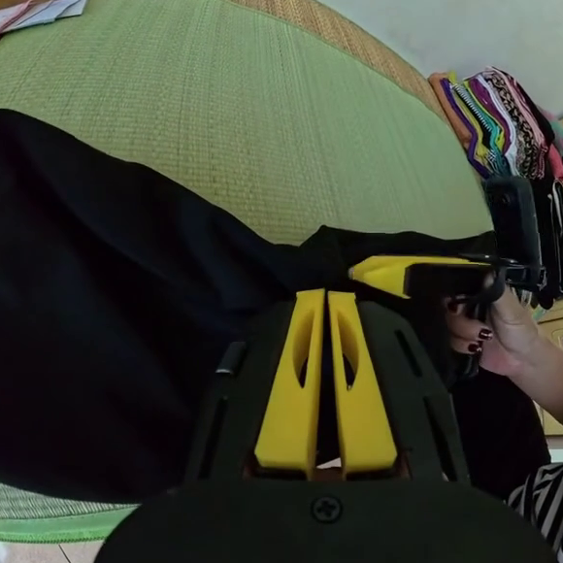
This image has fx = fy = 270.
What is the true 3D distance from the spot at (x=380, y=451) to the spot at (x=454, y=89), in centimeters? 128.4 cm
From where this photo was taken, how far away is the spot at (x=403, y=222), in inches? 17.2 in
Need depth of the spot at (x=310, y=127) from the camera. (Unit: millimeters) 385 mm
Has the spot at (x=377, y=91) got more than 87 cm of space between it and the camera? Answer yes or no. No
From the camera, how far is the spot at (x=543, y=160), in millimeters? 671 mm
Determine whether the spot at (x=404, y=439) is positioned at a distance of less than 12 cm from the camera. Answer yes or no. Yes
